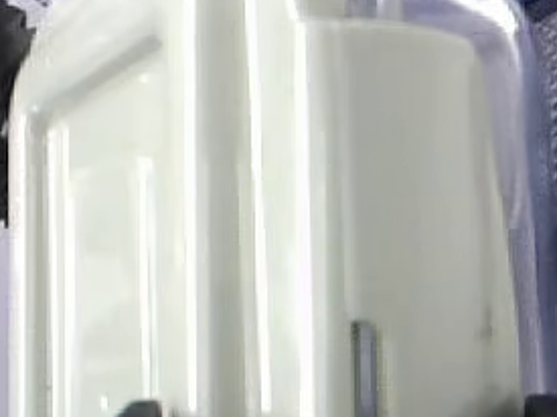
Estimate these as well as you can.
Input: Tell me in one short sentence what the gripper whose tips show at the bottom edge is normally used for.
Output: It is used for grasping and holding objects.
Input: Checking: how far is the point located at (282, 211) from my camera right now?
Output: Roughly 95 millimeters.
Input: what's the real distance pixel (432, 322) to pixel (323, 393)
Output: Roughly 14 millimeters.
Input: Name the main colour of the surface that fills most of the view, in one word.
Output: White
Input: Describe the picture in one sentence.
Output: A close-up shows a glossy, off-white moulded object with raised ridges and a recessed panel, with a translucent bluish edge on the right and dark gripper tips at the bottom.
Input: What's the as-the-crow-flies distance from pixel (187, 75) to the point located at (282, 211)?
Output: Roughly 19 millimeters.
